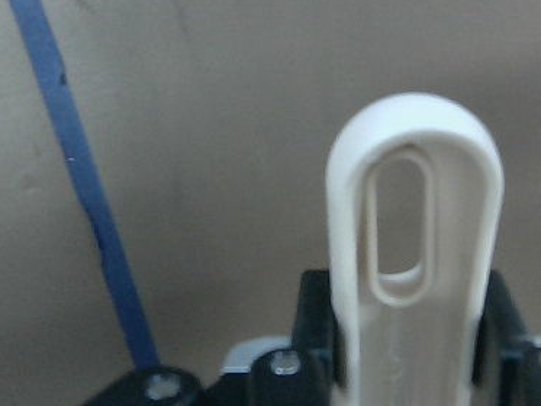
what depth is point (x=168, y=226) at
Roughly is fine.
244 millimetres.
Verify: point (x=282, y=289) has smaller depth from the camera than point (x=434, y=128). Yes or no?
No.
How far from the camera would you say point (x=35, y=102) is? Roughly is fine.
237 millimetres.
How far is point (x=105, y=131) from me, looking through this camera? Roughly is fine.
238 millimetres.
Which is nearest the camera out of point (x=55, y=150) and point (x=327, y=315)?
Point (x=327, y=315).
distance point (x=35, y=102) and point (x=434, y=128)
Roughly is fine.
165 millimetres.
